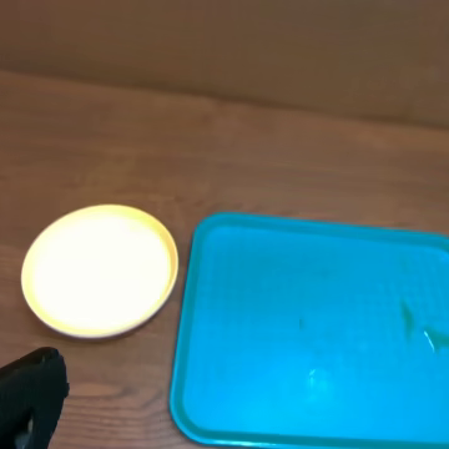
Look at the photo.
- Find the true width of the plate at pixel [100, 270]. Roughly is fine.
- 18 cm.
- Find the real distance, not the image one, between the plate at pixel [100, 270] and the tray at pixel [322, 311]. Roughly is fine.
- 29 cm.
